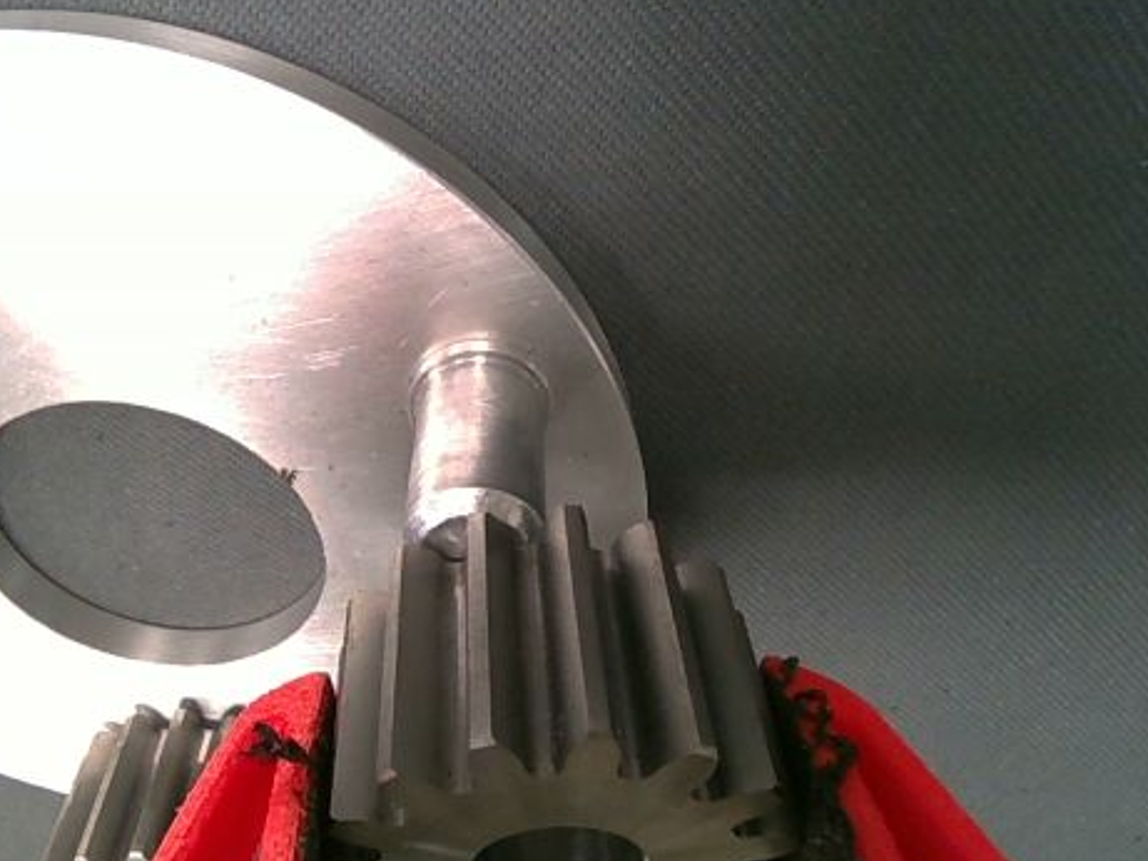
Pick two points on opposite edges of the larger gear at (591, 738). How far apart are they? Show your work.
True span ≈ 3.6 cm
Opposite edges: (338, 731), (771, 743)
Span in pixels = √((771 - 338)² + (743 - 731)²) = 433 px
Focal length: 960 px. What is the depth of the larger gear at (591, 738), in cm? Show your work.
Distance = focal length × true span / span in pixels = 960 × 3.6 / 433 = 8.0 cm
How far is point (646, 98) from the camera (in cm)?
9.6
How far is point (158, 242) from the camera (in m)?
0.100
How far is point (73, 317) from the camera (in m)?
0.106
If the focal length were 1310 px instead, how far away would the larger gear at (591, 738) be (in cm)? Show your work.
Distance = focal length × true span / span in pixels = 1310 × 3.6 / 433 = 10.9 cm
